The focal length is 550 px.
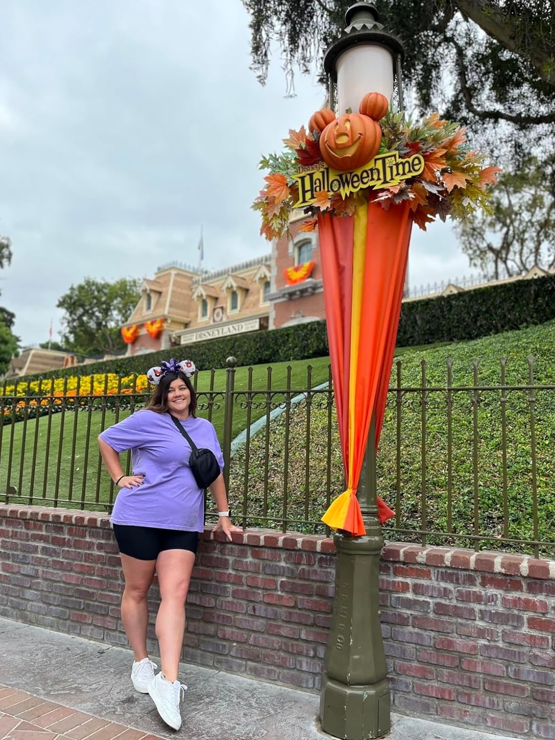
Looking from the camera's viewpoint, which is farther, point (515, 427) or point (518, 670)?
point (515, 427)

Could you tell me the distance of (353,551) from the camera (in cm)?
293

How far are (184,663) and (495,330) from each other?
36.6 ft

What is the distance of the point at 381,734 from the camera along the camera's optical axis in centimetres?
282

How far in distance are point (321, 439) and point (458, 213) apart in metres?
3.44

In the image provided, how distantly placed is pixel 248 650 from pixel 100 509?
2613 millimetres

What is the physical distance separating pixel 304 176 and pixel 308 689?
307 centimetres

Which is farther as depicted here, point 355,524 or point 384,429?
point 384,429

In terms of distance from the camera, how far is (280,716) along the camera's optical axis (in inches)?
120

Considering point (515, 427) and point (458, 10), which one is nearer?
point (515, 427)

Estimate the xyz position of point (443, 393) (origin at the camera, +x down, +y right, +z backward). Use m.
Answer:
(0.30, 2.09, -6.92)

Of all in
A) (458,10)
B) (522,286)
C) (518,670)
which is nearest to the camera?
(518,670)

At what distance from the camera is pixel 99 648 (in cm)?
408

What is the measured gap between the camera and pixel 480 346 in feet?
32.8

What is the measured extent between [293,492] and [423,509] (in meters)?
1.77

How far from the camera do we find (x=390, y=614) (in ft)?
10.4

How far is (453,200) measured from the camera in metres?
3.08

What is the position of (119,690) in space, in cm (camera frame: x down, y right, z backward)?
(196, -96, -333)

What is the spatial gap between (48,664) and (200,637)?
3.42 ft

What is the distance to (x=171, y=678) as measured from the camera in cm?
295

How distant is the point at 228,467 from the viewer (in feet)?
13.8

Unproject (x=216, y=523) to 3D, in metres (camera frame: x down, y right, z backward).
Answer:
(1.24, -0.49, -4.40)

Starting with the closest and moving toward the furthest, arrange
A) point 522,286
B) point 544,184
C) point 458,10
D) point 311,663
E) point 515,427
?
point 311,663 → point 515,427 → point 458,10 → point 522,286 → point 544,184
